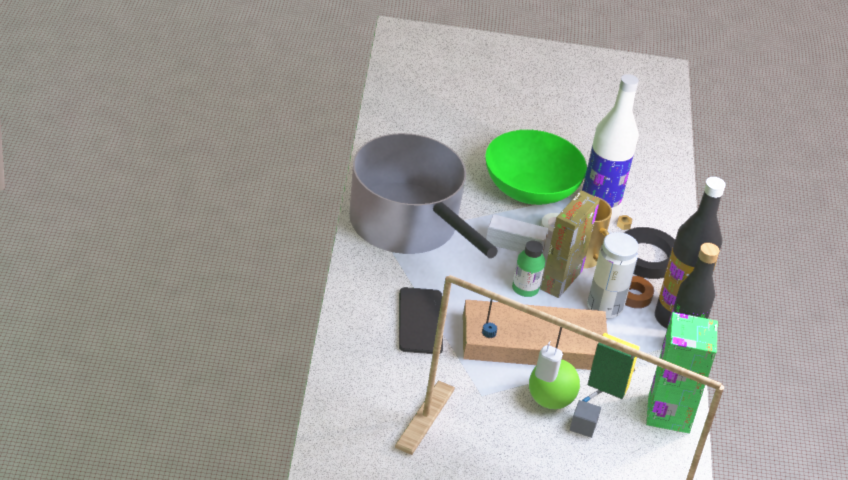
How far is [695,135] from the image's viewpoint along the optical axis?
4.61m

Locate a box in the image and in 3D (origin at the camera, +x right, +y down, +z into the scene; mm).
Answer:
(673,389), at (393, 235, 2628)

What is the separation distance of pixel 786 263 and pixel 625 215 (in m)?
1.31

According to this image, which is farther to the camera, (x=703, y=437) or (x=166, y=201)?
(x=166, y=201)

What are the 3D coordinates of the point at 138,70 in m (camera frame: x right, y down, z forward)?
(-0.777, -0.461, 4.547)

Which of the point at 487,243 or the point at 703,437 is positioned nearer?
the point at 703,437

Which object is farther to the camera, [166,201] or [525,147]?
[166,201]

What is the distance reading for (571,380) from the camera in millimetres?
2652

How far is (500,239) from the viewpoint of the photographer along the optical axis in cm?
296.1

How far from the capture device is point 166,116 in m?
4.41

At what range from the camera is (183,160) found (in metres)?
4.28

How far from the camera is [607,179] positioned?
9.787 feet

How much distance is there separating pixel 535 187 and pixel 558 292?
29.4cm

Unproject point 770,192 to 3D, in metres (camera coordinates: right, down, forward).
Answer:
(0.925, -0.127, 4.461)

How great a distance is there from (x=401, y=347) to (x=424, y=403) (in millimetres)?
156

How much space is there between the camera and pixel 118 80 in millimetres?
4503

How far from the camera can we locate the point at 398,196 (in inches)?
119.78

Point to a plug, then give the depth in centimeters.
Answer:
(548, 363), 244.0 centimeters

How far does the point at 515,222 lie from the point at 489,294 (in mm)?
560
